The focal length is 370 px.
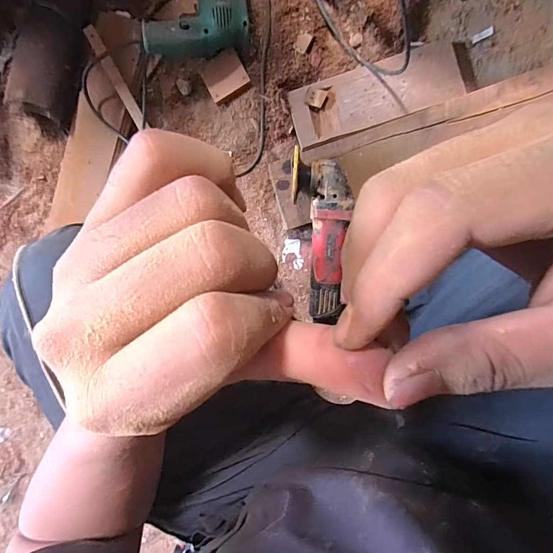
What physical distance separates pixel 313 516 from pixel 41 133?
80.2 cm

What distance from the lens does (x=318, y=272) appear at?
62.3cm

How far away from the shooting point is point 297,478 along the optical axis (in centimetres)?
30.5

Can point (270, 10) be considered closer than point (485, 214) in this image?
No

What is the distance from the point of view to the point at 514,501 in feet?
1.037

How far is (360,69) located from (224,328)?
0.691m

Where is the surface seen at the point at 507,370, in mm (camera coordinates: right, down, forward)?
(63, 26, 100)

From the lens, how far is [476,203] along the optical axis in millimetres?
83

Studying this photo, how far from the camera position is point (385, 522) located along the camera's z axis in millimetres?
237

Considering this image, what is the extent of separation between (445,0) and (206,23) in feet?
1.382

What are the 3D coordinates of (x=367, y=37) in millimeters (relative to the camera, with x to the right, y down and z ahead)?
(158, -416, 637)

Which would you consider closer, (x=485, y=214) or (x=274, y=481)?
(x=485, y=214)

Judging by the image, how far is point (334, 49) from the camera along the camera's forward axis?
0.660 meters

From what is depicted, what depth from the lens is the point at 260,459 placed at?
0.340 m

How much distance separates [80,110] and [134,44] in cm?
15.7

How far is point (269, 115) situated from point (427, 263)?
65.5 cm

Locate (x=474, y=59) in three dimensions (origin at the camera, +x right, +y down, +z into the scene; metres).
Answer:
(0.348, -0.380, 0.645)

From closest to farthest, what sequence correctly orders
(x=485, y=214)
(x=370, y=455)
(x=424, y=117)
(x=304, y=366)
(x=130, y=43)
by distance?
(x=485, y=214) → (x=304, y=366) → (x=370, y=455) → (x=424, y=117) → (x=130, y=43)

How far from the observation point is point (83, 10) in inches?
26.93

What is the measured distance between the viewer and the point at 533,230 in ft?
0.283

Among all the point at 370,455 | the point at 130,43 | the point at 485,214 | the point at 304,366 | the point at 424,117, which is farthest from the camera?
the point at 130,43

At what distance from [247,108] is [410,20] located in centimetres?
32.8
